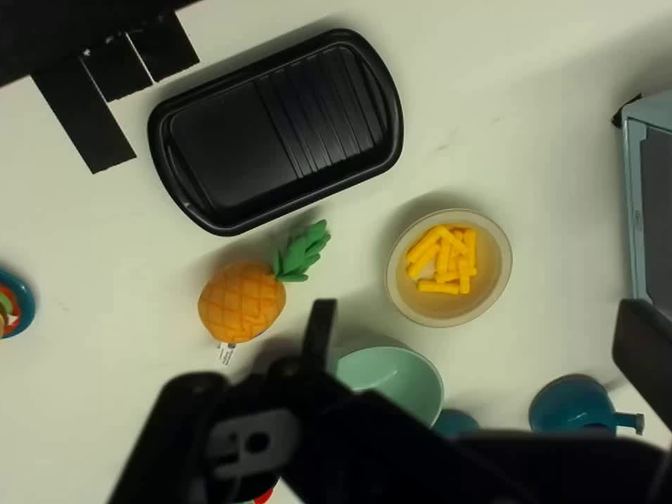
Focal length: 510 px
Which is closest to the camera between the plate at pixel [493, 280] and pixel [266, 146]? Reply in plain English.
=> It looks like pixel [266, 146] is nearer.
Which sits closer to the camera, pixel [117, 437] or pixel [3, 308], in this frame? Reply in plain English.
=> Pixel [3, 308] is closest.
Pixel [493, 93] and pixel [477, 269]: which one is nearer to the camera? Reply in plain English.
=> Pixel [493, 93] is nearer the lens.
From this vantage point, how far off is pixel [603, 164]? Give it in cm. Reply in plain English.
=> That's 60.6 cm.
